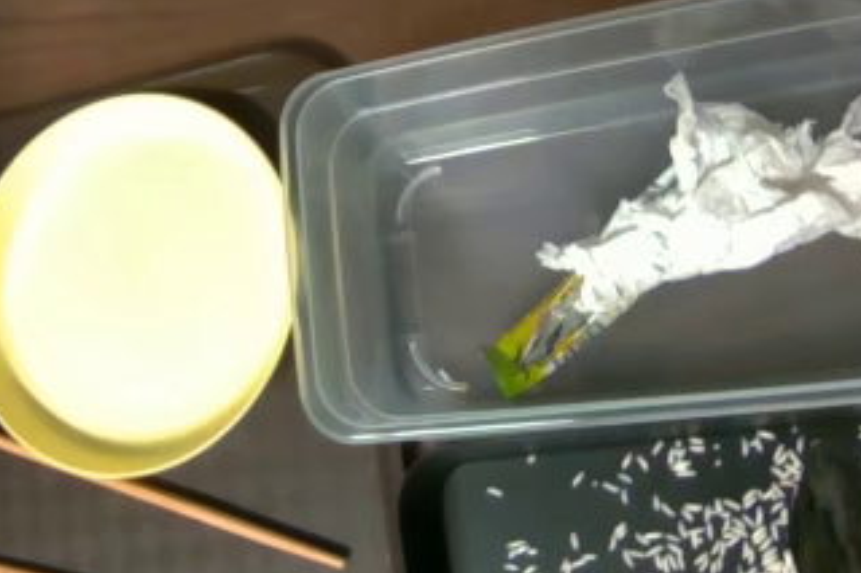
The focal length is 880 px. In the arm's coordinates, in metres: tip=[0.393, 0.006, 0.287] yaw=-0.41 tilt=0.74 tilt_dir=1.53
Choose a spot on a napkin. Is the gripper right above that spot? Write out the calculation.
Napkin: pixel (762, 200)
Spot straight below the gripper: (569, 446)
Gap right in the picture: about 0.077 m
Gap up in the picture: about 0.087 m
Picture right, in the arm's axes = (cos(yaw), sin(yaw)) = (cos(-0.41), sin(-0.41)) = (0.917, -0.399)
Picture up, in the arm's axes = (-sin(yaw), cos(yaw)) = (0.399, 0.917)
Move = gap right * picture right + gap up * picture up = 0.077 * (0.917, -0.399) + 0.087 * (0.399, 0.917) = (0.105, 0.049) m
Target = tip + move = (0.393, 0.006) + (0.105, 0.049) = (0.498, 0.055) m
Length of the move = sqrt(0.105^2 + 0.049^2) = 0.116 m
Lined up (within 0.02 m)? 0.116 >= 0.02, so no
